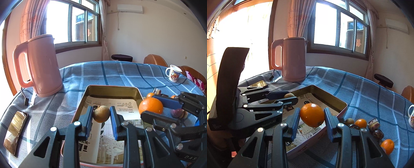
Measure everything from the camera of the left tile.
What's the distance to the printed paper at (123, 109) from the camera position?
21.1 cm
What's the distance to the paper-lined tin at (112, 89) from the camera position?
23.5 cm
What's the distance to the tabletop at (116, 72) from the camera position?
39.0 cm
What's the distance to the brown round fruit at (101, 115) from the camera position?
10.6 cm
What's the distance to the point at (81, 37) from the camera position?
147.3 cm
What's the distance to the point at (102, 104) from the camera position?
22.8 cm
